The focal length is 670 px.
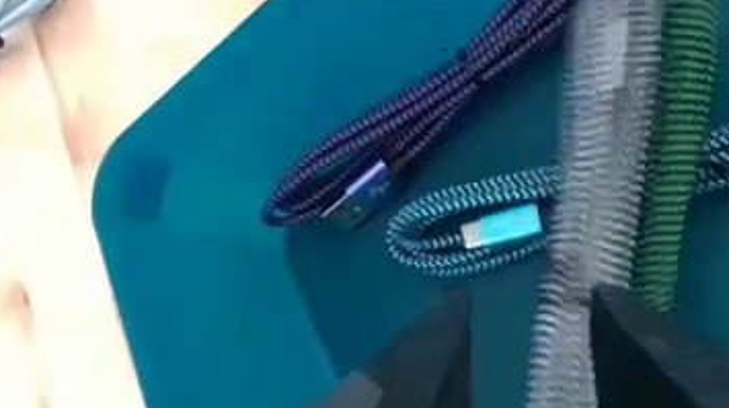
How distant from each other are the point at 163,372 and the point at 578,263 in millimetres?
109

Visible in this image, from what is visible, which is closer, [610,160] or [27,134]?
[610,160]

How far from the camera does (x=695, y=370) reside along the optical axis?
6.9cm

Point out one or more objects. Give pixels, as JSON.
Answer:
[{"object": "purple cable", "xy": [502, 27]}, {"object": "grey cable", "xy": [582, 212]}, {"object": "green cable", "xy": [674, 130]}]

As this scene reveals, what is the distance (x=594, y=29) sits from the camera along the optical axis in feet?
0.557

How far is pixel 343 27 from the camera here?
0.630 feet

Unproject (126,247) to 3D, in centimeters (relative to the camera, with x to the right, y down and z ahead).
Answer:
(-6.6, 1.2, 20.1)

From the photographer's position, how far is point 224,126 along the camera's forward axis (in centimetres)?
20.9

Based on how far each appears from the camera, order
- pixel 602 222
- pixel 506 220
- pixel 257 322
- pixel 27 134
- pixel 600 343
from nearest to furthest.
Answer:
pixel 600 343, pixel 602 222, pixel 506 220, pixel 257 322, pixel 27 134

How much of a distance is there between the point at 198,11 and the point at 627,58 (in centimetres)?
20.8

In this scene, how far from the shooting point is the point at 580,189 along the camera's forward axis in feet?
0.535

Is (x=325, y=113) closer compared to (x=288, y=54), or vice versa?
(x=288, y=54)

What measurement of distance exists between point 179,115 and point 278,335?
2.86 inches

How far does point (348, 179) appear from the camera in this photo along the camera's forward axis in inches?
8.66

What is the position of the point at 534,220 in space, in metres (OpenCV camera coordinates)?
(0.047, 0.005, 0.181)

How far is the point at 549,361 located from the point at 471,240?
0.142 feet

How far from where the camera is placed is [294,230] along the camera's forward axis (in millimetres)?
243

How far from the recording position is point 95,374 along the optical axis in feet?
0.960
